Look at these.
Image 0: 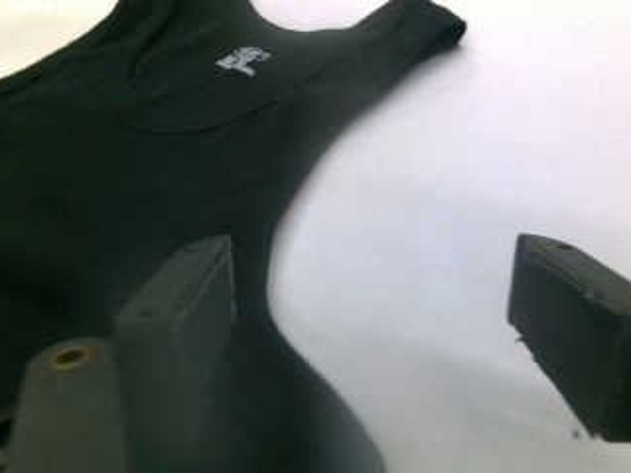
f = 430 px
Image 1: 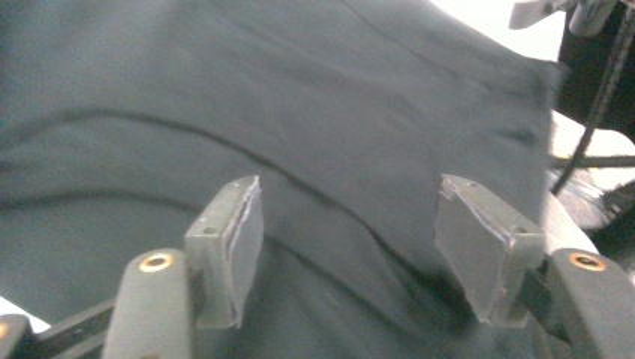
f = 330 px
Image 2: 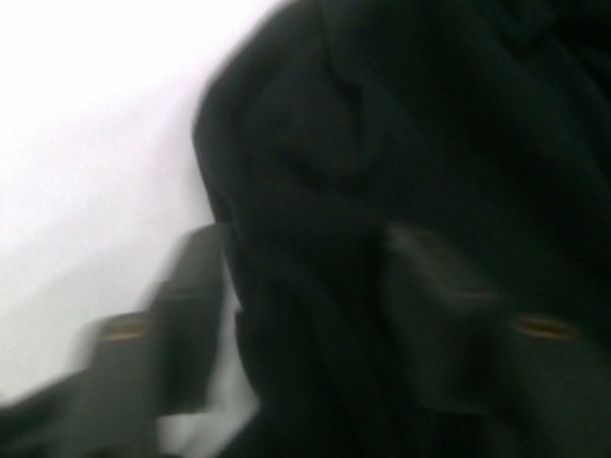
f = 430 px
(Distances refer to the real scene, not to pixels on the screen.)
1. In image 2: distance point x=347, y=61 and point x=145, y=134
3.4 inches.
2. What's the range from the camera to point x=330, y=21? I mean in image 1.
10.3 inches.
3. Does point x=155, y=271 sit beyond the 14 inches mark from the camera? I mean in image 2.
Nope.
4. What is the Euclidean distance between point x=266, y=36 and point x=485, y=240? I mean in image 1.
8.8 inches.
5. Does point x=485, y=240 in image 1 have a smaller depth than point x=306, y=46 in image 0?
Yep.
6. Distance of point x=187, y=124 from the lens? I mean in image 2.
6.5 inches.
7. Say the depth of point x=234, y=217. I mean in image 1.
3.2 inches.
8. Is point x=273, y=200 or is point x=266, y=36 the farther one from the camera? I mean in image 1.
Point x=266, y=36.
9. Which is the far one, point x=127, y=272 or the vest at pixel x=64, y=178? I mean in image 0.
The vest at pixel x=64, y=178.
